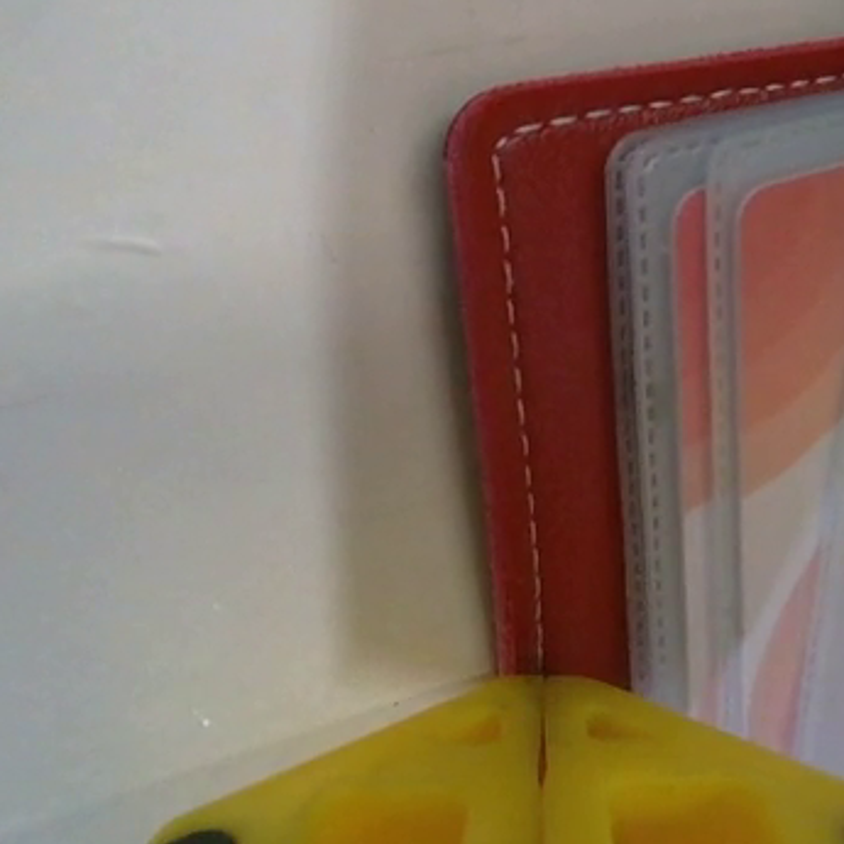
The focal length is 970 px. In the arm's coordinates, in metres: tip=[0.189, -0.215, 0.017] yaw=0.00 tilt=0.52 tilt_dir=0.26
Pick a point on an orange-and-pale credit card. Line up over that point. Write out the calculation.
Orange-and-pale credit card: pixel (808, 321)
Going straight down, the gripper lands at: (527, 707)
Offset right in the picture ≈ 0.027 m
Offset up in the picture ≈ 0.038 m
Picture right, in the arm's axes = (cos(yaw), sin(yaw)) = (cos(0.00), sin(0.00)) = (1.000, 0.000)
Picture up, in the arm's axes = (-sin(yaw), cos(yaw)) = (0.000, 1.000)
Move = offset right · picture right + offset up · picture up = 0.027 · (1.000, 0.000) + 0.038 · (0.000, 1.000) = (0.027, 0.038) m
Target = tip + move = (0.189, -0.215) + (0.027, 0.038) = (0.216, -0.177) m
Length of the move = √(0.027² + 0.038²) = 0.047 m
Lined up before moving (within 0.02 m)? 0.047 ≥ 0.02, so no
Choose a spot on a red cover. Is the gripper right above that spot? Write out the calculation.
Red cover: pixel (551, 395)
Going straight down, the gripper lands at: (527, 707)
Offset right in the picture ≈ 0.001 m
Offset up in the picture ≈ 0.035 m
Picture right, in the arm's axes = (cos(yaw), sin(yaw)) = (cos(0.00), sin(0.00)) = (1.000, 0.000)
Picture up, in the arm's axes = (-sin(yaw), cos(yaw)) = (0.000, 1.000)
Move = offset right · picture right + offset up · picture up = 0.001 · (1.000, 0.000) + 0.035 · (0.000, 1.000) = (0.001, 0.035) m
Target = tip + move = (0.189, -0.215) + (0.001, 0.035) = (0.190, -0.180) m
Length of the move = √(0.001² + 0.035²) = 0.035 m
Lined up (within 0.02 m)? 0.035 ≥ 0.02, so no
